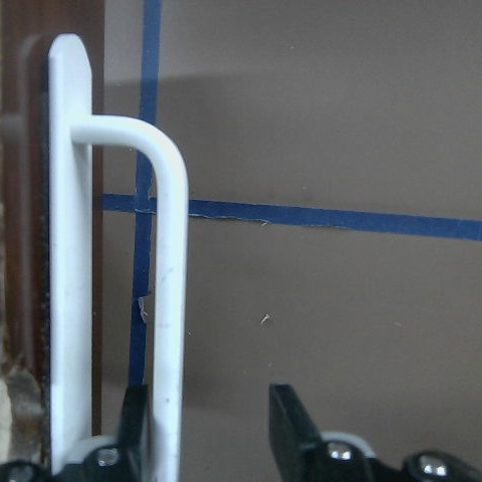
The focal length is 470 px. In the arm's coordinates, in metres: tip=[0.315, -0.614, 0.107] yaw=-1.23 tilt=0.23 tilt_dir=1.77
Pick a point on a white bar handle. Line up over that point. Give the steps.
White bar handle: pixel (74, 130)
Going straight down, the gripper lands at: (208, 410)
Gap right in the picture ≈ -0.025 m
Gap up in the picture ≈ 0.089 m
Picture right, in the arm's axes = (cos(yaw), sin(yaw)) = (cos(-1.23), sin(-1.23)) = (0.334, -0.942)
Picture up, in the arm's axes = (-sin(yaw), cos(yaw)) = (0.942, 0.334)
Move = gap right × picture right + gap up × picture up = -0.025 × (0.334, -0.942) + 0.089 × (0.942, 0.334) = (0.075, 0.053) m
Target = tip + move = (0.315, -0.614) + (0.075, 0.053) = (0.390, -0.561) m
Distance to move = √(0.075² + 0.053²) = 0.092 m
Lined up before the move (within 0.02 m)? 0.092 ≥ 0.02, so no
